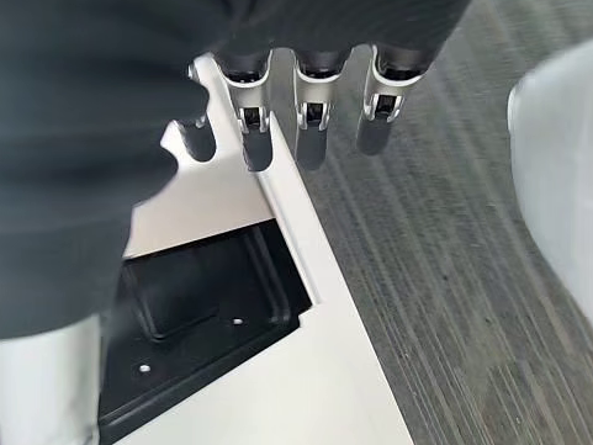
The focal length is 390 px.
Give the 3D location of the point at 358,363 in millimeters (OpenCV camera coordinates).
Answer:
(131, 301, 846)

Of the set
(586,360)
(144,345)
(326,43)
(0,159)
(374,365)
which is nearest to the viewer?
(0,159)

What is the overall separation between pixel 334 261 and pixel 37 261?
820 millimetres

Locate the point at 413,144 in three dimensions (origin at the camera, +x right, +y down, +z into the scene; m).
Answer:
(0.202, -0.134, 0.685)

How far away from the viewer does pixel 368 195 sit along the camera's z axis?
2.509ft

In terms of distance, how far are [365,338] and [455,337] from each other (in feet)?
0.644

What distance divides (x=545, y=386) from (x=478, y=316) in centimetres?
13.4

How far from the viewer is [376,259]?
2.569 ft

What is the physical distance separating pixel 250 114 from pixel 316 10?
79mm

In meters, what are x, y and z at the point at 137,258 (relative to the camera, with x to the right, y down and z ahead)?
(-0.150, 0.034, 0.356)

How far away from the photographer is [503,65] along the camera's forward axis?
0.574 meters

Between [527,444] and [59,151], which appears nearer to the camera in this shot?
[59,151]

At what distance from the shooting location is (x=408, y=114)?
68.0cm

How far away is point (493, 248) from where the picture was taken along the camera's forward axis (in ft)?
2.097

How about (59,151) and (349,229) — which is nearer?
(59,151)

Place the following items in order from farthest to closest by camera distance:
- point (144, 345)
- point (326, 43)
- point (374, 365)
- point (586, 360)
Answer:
point (374, 365), point (586, 360), point (144, 345), point (326, 43)

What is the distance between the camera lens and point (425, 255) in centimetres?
71.6

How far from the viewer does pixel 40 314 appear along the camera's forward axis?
0.050m

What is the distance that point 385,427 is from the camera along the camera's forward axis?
837 mm

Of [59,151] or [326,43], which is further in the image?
[326,43]

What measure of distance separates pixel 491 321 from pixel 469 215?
0.593ft

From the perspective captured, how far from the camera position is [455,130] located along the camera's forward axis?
2.085 feet

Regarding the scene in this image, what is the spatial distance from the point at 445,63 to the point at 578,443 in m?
0.618
